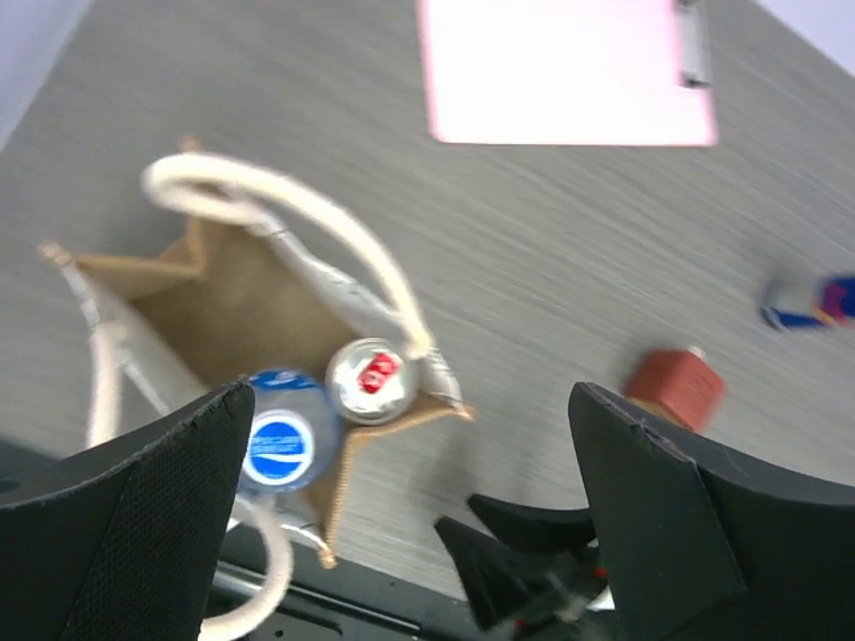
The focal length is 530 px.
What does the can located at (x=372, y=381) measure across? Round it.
The real-world width of the can located at (x=372, y=381) is close to 5 centimetres.
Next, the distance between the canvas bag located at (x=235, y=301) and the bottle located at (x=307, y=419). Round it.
The bottle located at (x=307, y=419) lies at a distance from the canvas bag located at (x=235, y=301) of about 19 centimetres.
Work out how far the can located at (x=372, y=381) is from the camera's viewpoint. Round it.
The distance between the lens and the can located at (x=372, y=381) is 31 centimetres.
